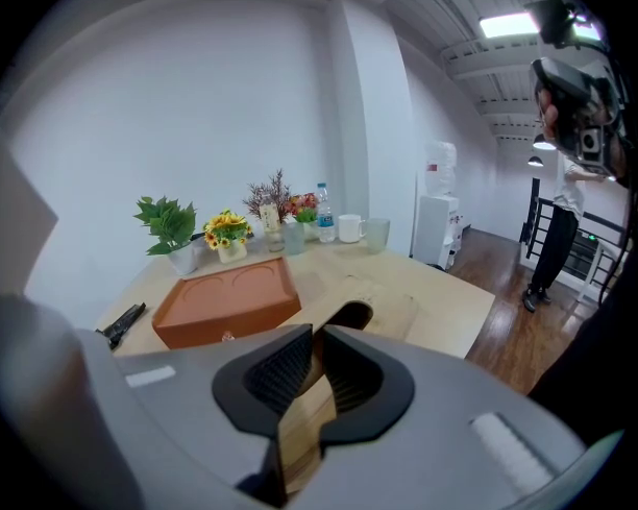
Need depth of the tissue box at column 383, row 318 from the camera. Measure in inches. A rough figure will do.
~6 in.
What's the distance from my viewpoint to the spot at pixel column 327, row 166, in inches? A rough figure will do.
~41 in.
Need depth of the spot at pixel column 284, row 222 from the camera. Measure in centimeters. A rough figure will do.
~65 cm.
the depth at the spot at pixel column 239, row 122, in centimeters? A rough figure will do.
~69 cm.
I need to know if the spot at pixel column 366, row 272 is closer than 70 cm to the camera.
Yes.
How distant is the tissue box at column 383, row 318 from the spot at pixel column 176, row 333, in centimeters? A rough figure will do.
~30 cm.
